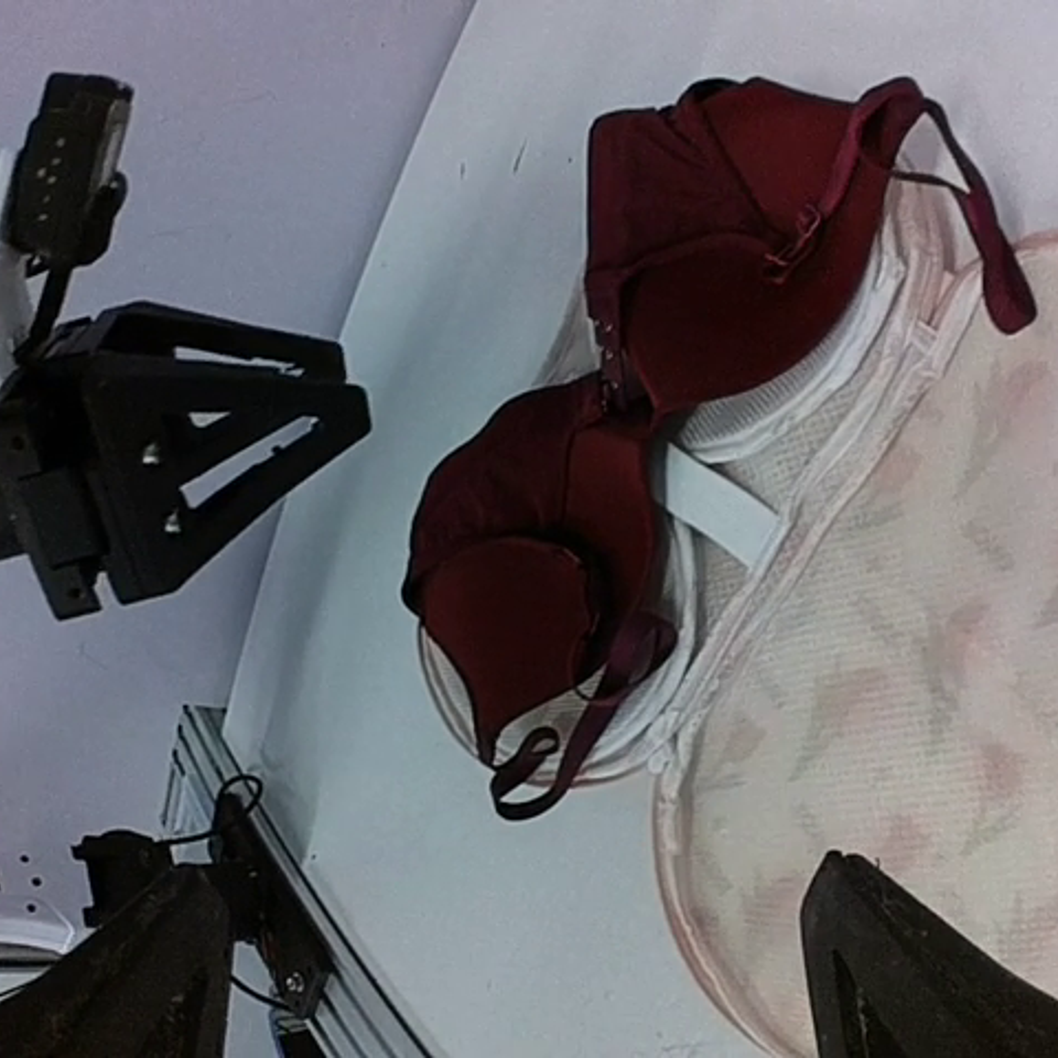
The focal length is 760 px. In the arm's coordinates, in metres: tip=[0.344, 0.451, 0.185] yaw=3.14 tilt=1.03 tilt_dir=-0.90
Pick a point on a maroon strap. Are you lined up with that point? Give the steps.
Maroon strap: at (642, 649)
Spot straight below the gripper: (927, 788)
Offset right in the picture ~ -0.097 m
Offset up in the picture ~ 0.059 m
Picture right, in the arm's axes = (cos(yaw), sin(yaw)) = (cos(3.14), sin(3.14)) = (-1.000, 0.002)
Picture up, in the arm's axes = (-sin(yaw), cos(yaw)) = (-0.002, -1.000)
Move = offset right * picture right + offset up * picture up = -0.097 * (-1.000, 0.002) + 0.059 * (-0.002, -1.000) = (0.097, -0.059) m
Goal = tip + move = (0.344, 0.451) + (0.097, -0.059) = (0.441, 0.392) m
Distance to move = sqrt(0.097**2 + (-0.059)**2) = 0.114 m
Lined up (within 0.02 m)? 0.114 >= 0.02, so no
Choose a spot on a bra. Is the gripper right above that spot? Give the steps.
Bra: at (735, 197)
Spot straight below the gripper: (927, 788)
Offset right in the picture ~ -0.024 m
Offset up in the picture ~ 0.223 m
Picture right, in the arm's axes = (cos(yaw), sin(yaw)) = (cos(3.14), sin(3.14)) = (-1.000, 0.002)
Picture up, in the arm's axes = (-sin(yaw), cos(yaw)) = (-0.002, -1.000)
Move = offset right * picture right + offset up * picture up = -0.024 * (-1.000, 0.002) + 0.223 * (-0.002, -1.000) = (0.024, -0.223) m
Goal = tip + move = (0.344, 0.451) + (0.024, -0.223) = (0.368, 0.228) m
Distance to move = sqrt(0.024**2 + (-0.223)**2) = 0.224 m
Lined up (within 0.02 m)? 0.224 >= 0.02, so no
